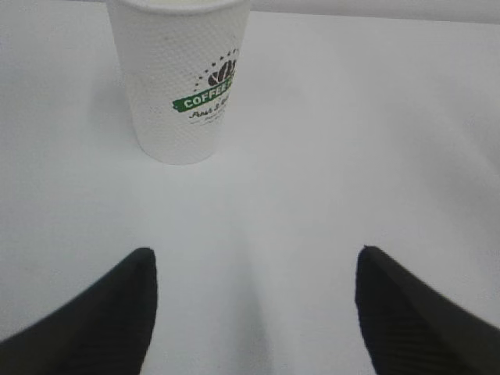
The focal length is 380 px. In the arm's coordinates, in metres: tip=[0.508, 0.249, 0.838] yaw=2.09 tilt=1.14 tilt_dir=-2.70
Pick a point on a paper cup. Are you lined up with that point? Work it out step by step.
Paper cup: pixel (177, 46)
Where the gripper would land if lowered vertically: (224, 365)
Error right in the picture ≈ -0.040 m
Error up in the picture ≈ 0.111 m
Picture right, in the arm's axes = (cos(yaw), sin(yaw)) = (cos(2.09), sin(2.09)) = (-0.496, 0.868)
Picture up, in the arm's axes = (-sin(yaw), cos(yaw)) = (-0.868, -0.496)
Move = error right × picture right + error up × picture up = -0.040 × (-0.496, 0.868) + 0.111 × (-0.868, -0.496) = (-0.077, -0.090) m
New position = tip + move = (0.508, 0.249) + (-0.077, -0.090) = (0.431, 0.159) m
Distance to move = √((-0.077)² + (-0.090)²) = 0.118 m
Lined up (within 0.02 m)? 0.118 ≥ 0.02, so no
